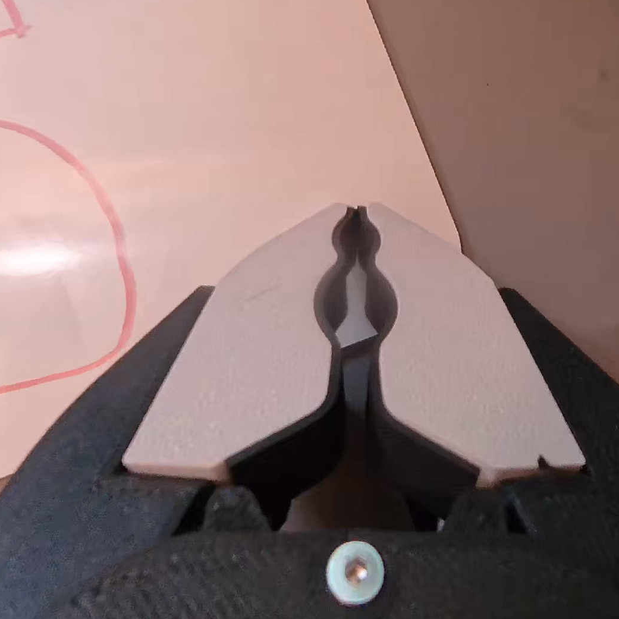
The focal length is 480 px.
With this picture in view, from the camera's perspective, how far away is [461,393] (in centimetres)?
7.5

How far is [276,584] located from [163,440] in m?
0.027

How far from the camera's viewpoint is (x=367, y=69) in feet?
0.476

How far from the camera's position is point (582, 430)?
0.068 meters

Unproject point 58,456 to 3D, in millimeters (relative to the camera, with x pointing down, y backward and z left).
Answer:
(19, -72, 33)

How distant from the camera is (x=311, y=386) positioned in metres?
0.078

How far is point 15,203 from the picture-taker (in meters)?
0.148

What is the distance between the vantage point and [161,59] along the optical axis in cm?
14.7

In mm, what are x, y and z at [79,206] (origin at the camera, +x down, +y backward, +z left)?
(-32, -147, 67)

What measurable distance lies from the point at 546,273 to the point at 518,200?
25 millimetres

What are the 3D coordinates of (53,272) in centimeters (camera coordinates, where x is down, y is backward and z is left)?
(-1.3, -14.7, 7.3)

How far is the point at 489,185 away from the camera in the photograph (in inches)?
5.68

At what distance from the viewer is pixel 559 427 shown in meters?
0.069

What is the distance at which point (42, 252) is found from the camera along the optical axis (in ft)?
0.484
